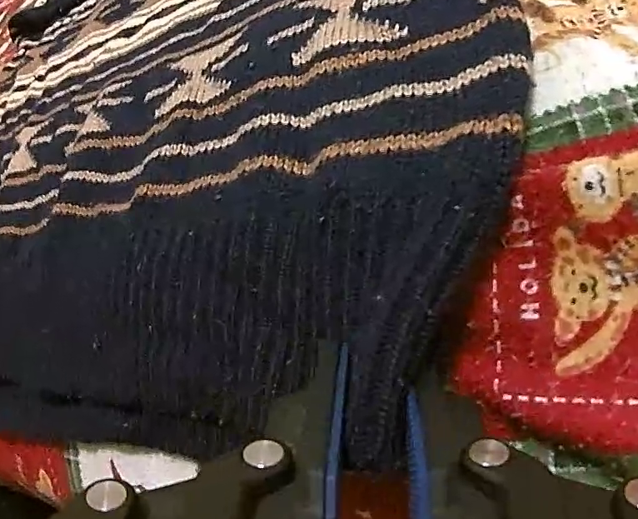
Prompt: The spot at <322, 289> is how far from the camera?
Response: Its depth is about 0.129 m.

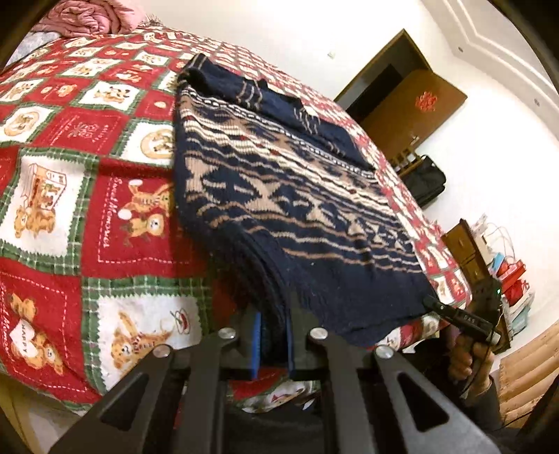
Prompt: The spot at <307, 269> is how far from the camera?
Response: Its depth is about 0.183 m.

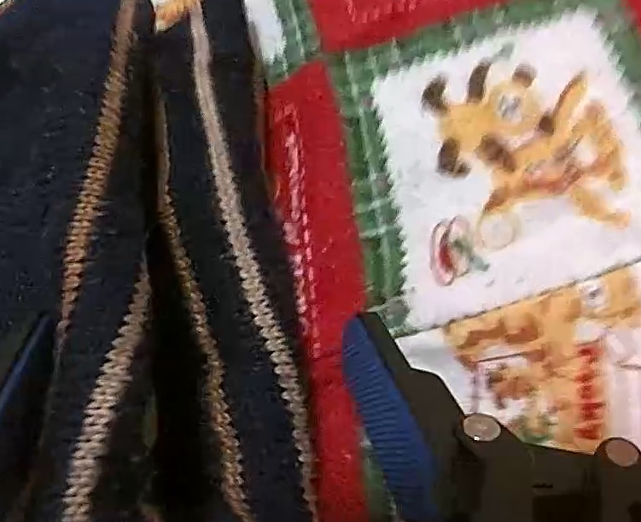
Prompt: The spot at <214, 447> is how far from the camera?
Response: Its depth is about 0.107 m.

